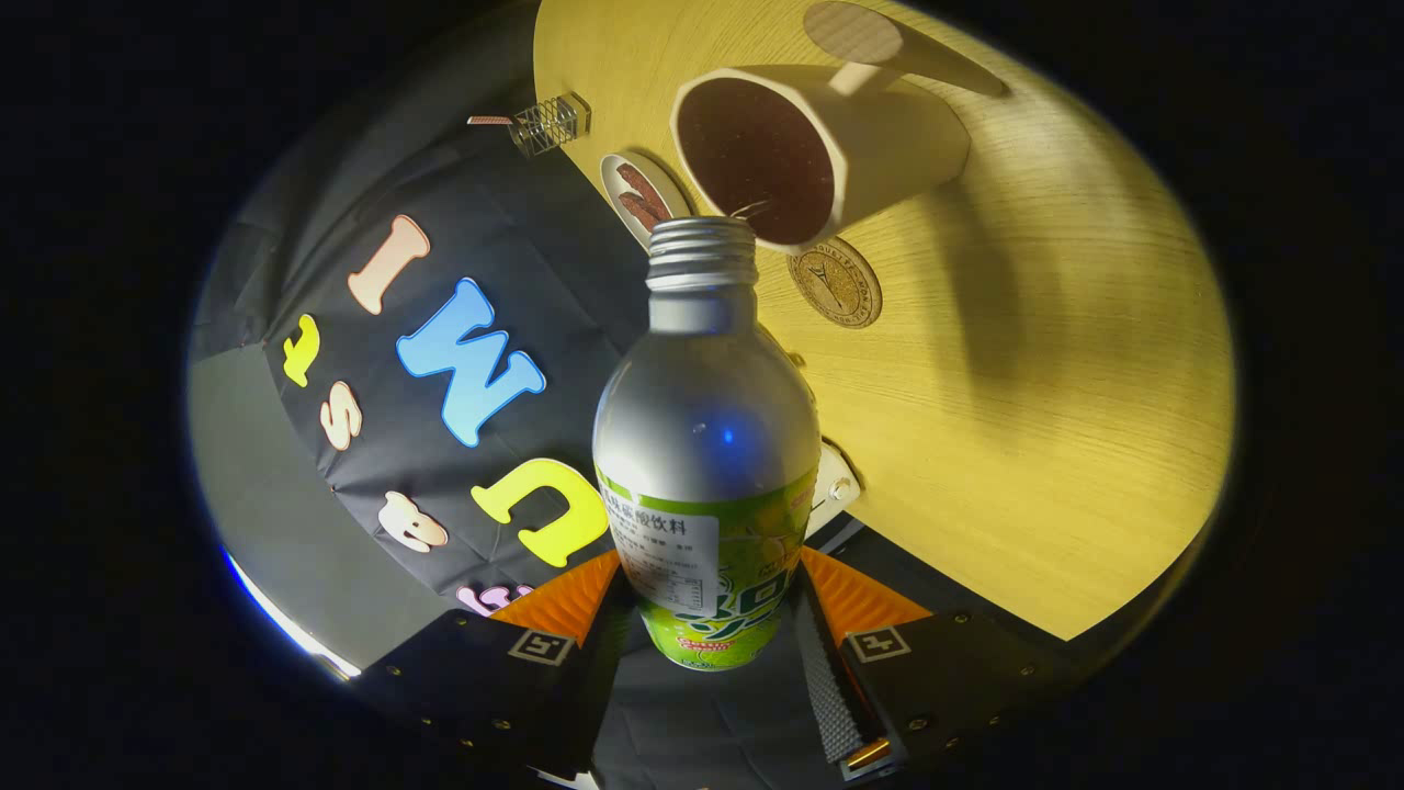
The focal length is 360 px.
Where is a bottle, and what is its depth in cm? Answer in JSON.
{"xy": [704, 415], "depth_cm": 7.7}
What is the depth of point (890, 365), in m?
0.27
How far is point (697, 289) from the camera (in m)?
0.08
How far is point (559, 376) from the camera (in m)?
0.70
